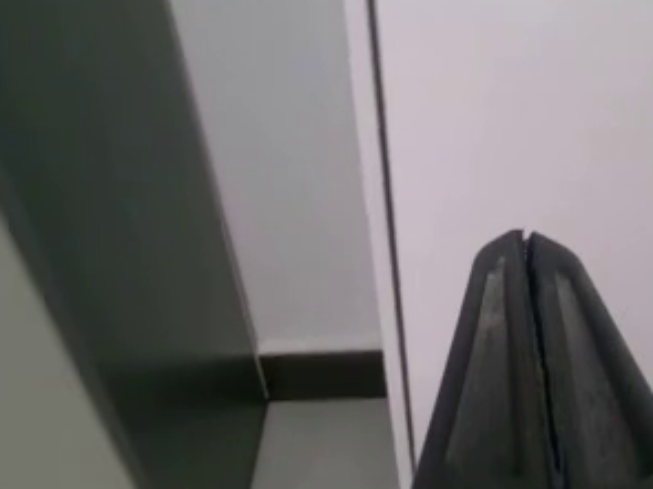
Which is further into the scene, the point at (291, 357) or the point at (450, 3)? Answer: the point at (291, 357)
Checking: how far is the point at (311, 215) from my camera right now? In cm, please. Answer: about 66.4 cm
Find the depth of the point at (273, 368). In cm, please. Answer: about 77.0 cm
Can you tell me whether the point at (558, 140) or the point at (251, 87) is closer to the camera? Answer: the point at (558, 140)
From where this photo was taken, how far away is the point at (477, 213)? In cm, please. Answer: about 33.9 cm
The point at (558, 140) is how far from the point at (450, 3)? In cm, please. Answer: about 7.7 cm
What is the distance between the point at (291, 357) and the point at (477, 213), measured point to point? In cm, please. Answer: about 45.1 cm
